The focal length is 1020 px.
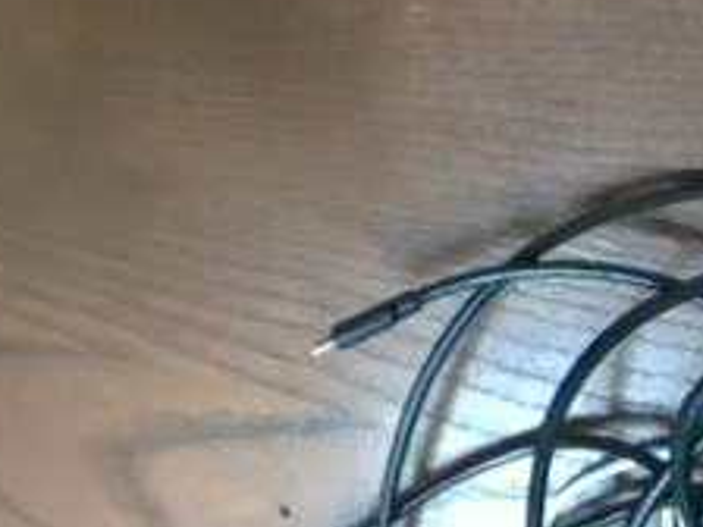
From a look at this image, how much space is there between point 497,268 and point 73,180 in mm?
169

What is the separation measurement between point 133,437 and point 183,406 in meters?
0.03

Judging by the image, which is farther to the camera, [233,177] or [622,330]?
[233,177]

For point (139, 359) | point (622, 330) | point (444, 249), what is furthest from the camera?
point (139, 359)

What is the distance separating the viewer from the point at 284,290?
0.33m

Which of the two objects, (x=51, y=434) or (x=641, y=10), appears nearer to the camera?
(x=641, y=10)

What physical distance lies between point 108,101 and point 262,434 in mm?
127

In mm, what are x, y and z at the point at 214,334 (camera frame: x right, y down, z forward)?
(-46, 23, 345)

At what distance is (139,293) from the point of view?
35.7cm

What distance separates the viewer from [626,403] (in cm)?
28.6

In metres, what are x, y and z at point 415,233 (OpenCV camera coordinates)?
(0.019, -0.009, 0.307)

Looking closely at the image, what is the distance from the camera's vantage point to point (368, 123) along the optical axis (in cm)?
30.9

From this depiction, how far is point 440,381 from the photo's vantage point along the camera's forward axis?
310mm

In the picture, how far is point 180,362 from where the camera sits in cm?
35.3

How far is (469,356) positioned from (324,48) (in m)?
0.10

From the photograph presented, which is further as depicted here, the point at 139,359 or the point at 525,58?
the point at 139,359

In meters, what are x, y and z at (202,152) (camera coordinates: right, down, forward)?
(-0.050, -0.038, 0.338)

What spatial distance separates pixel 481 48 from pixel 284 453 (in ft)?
0.47

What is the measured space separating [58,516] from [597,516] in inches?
8.04

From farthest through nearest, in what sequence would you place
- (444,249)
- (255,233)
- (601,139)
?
1. (255,233)
2. (444,249)
3. (601,139)

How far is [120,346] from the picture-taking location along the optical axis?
1.193ft

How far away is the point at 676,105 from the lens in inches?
10.57

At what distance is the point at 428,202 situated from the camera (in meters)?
0.30
